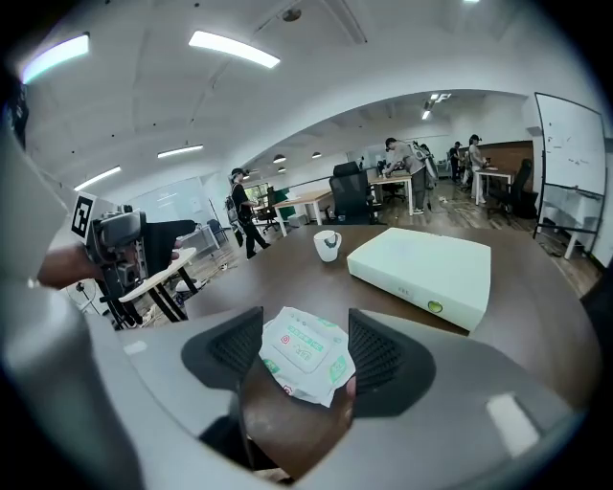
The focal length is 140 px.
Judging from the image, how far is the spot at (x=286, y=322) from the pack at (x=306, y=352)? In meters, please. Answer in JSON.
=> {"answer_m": 0.08}
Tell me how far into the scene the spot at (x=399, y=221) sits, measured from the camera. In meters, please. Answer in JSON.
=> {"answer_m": 2.35}
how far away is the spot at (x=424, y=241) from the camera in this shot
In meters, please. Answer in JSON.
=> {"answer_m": 0.33}
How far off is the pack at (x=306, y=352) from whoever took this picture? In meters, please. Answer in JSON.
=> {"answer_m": 0.20}
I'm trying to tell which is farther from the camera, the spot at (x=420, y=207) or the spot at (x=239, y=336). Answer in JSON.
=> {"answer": "spot at (x=420, y=207)"}
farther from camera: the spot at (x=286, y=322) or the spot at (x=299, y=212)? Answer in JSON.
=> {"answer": "spot at (x=299, y=212)"}
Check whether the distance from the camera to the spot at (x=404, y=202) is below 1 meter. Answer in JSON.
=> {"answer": false}
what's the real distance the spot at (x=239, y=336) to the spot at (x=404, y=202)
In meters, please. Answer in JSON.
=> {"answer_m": 4.22}
